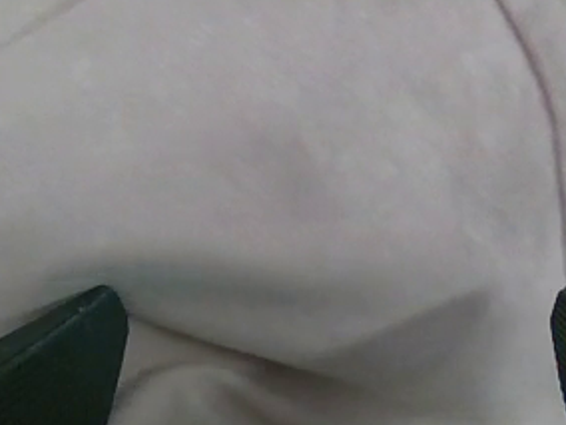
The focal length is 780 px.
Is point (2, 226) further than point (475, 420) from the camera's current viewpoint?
No

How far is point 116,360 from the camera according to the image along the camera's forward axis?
148 millimetres

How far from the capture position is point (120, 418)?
6.25 inches

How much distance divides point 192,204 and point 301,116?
2.9cm

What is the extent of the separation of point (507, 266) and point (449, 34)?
53mm

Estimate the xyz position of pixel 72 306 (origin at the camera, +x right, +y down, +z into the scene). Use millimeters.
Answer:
(-35, 16, 137)

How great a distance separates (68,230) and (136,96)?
2.8 cm

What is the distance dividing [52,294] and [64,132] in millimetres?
30

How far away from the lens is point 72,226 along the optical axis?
0.489ft

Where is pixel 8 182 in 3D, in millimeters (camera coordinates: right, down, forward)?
(-49, -5, 146)

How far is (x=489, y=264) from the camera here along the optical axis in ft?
0.56

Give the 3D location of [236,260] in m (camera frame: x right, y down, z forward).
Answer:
(-0.009, 0.009, 0.157)

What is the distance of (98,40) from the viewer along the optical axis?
0.503 feet

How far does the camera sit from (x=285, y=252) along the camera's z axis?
6.25 inches

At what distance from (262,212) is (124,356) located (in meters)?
0.04

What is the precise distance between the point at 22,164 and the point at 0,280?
0.070 ft

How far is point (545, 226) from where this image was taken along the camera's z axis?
17.5 centimetres

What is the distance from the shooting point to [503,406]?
0.17m

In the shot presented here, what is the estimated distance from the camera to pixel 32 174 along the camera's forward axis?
0.15 m

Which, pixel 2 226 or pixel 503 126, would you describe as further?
pixel 503 126
